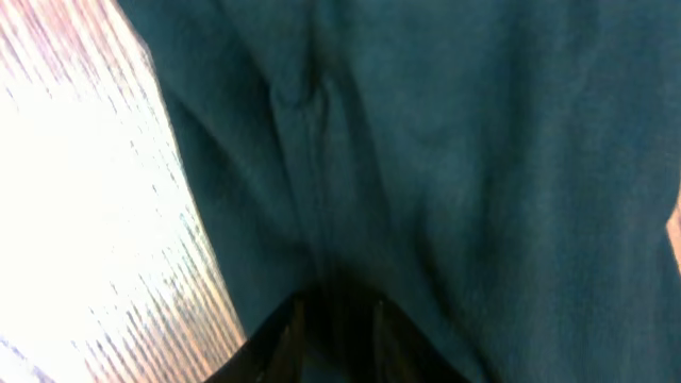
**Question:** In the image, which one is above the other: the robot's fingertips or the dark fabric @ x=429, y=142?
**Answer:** the dark fabric @ x=429, y=142

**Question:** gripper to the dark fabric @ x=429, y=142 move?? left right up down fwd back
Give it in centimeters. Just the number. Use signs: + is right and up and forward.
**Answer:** (2.8, 4.1, 3.1)

